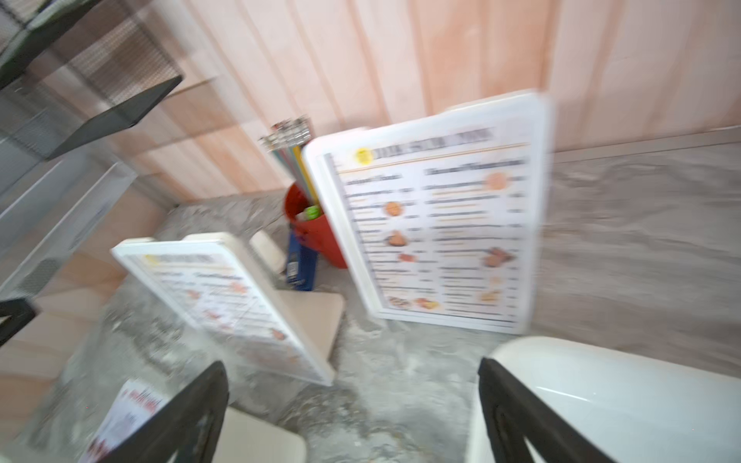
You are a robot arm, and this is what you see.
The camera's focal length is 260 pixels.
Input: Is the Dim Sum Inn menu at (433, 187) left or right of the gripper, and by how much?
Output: Something like 5.9 centimeters right.
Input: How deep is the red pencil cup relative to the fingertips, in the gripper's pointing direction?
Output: Something like 23.3 centimeters.
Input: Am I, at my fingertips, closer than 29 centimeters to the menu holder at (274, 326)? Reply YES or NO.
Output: YES
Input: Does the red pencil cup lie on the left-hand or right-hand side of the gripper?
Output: Confirmed: left.
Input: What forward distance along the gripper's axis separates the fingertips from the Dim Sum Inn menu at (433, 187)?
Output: It's 13.2 centimeters.
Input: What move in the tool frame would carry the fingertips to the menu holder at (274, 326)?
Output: Shift 8.3 centimeters left, 10.9 centimeters down and 12.7 centimeters forward.
